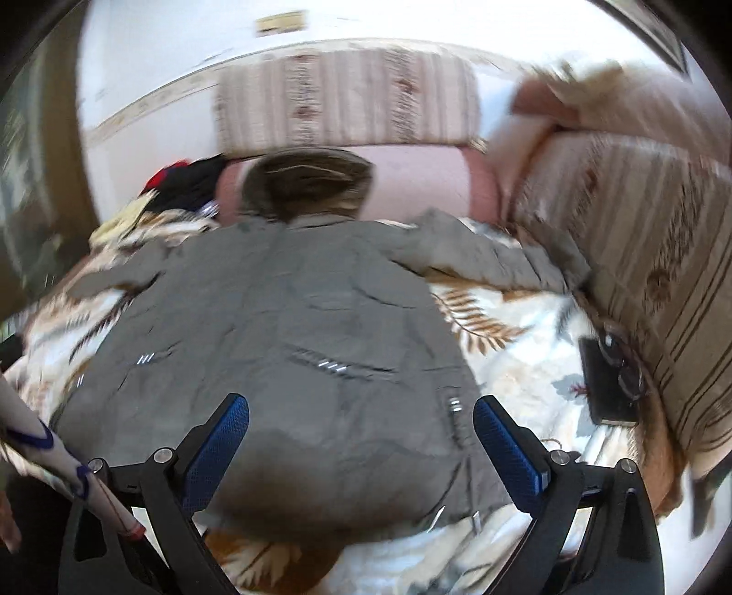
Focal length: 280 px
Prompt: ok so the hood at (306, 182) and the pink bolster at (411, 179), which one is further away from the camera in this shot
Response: The pink bolster.

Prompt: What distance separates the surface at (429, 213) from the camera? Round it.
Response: 20 inches.

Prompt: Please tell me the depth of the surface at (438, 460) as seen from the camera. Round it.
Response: 8 inches.

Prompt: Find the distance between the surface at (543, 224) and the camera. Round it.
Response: 22 inches.

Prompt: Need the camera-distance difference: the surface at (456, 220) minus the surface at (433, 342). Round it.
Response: 9 inches.

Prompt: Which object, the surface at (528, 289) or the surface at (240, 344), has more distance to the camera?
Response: The surface at (528, 289).

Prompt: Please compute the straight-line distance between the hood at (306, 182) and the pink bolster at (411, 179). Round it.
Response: 12 inches.

